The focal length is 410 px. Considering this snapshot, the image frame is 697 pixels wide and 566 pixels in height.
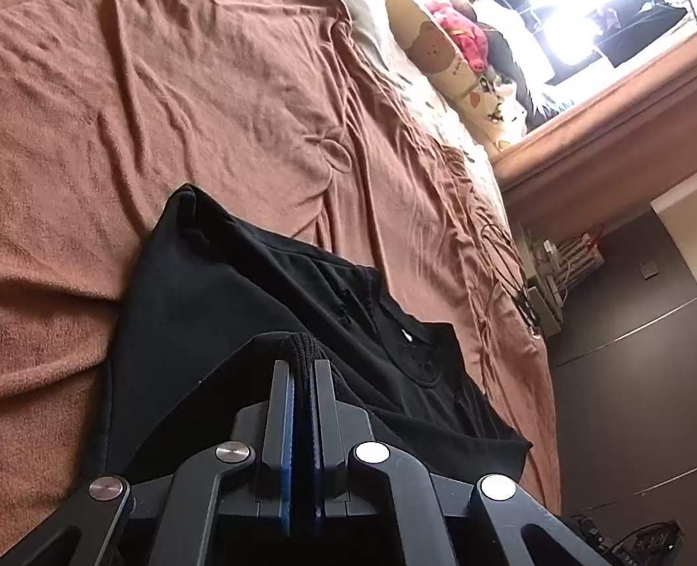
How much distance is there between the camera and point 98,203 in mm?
231

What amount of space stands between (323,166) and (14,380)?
16.66 inches

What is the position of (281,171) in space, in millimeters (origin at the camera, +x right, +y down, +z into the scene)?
(-73, -123, 431)

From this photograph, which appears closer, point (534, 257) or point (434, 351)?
point (434, 351)

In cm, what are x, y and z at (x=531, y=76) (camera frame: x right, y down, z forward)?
(100.7, -106.5, 180.2)

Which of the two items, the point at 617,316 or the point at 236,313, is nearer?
the point at 236,313

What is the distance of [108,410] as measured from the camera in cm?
17.7

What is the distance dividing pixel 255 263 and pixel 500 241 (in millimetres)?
892

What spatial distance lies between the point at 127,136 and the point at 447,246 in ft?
1.760

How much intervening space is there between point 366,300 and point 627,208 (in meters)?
1.993

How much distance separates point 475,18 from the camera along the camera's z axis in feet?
4.901

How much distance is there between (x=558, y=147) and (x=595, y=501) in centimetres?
148.0

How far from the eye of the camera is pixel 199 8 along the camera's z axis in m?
0.402

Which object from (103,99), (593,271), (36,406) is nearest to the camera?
(36,406)

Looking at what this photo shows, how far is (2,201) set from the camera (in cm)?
17.1

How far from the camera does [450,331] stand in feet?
1.743

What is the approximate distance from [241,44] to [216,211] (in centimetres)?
30.5

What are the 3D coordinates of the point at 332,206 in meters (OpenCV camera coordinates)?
(-0.018, -0.090, 0.474)

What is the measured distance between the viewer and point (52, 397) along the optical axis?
162 mm

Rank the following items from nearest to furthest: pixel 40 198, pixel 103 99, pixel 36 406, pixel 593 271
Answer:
pixel 36 406 < pixel 40 198 < pixel 103 99 < pixel 593 271

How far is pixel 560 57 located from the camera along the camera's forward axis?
6.595 feet

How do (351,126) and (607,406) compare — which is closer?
(351,126)

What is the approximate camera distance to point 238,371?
134mm
